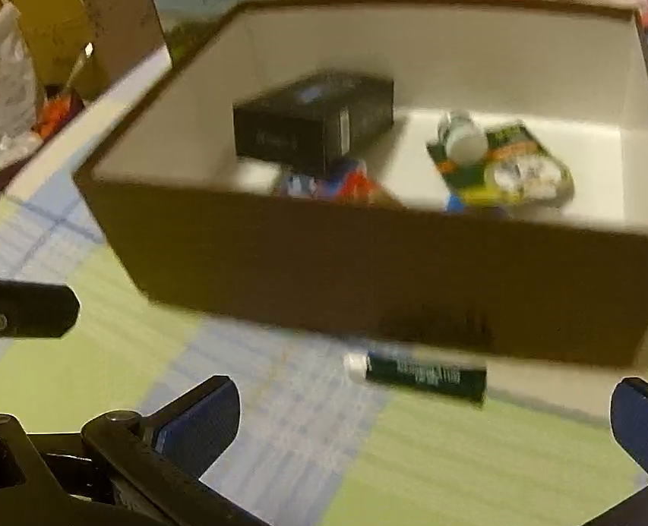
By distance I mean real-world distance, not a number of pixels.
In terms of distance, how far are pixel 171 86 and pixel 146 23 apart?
1050 millimetres

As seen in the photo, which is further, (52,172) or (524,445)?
(52,172)

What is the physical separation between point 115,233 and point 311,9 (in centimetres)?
24.9

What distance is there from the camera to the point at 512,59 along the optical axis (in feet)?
1.35

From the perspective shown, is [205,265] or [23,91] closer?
[205,265]

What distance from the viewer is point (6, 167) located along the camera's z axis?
1.05 meters

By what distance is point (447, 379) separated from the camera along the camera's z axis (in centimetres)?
30.8

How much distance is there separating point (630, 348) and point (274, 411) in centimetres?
20.6

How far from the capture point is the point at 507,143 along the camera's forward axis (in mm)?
426

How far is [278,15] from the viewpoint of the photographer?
46.0 centimetres

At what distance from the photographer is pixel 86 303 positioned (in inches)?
16.59

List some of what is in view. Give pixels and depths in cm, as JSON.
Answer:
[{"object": "dark green tube", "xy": [424, 374], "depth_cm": 31.3}, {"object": "small black box", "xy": [314, 120], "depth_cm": 37.8}, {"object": "flat colourful packet", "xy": [511, 169], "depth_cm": 40.1}]

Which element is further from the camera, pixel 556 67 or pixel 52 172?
pixel 52 172

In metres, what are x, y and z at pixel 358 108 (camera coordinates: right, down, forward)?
(0.024, -0.115, 0.412)

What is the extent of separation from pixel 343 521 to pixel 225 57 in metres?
0.37

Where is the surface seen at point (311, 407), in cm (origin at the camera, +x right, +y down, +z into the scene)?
(-0.9, 8.4, 32.5)

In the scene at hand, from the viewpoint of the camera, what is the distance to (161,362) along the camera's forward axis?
369 millimetres

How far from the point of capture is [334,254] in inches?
11.05
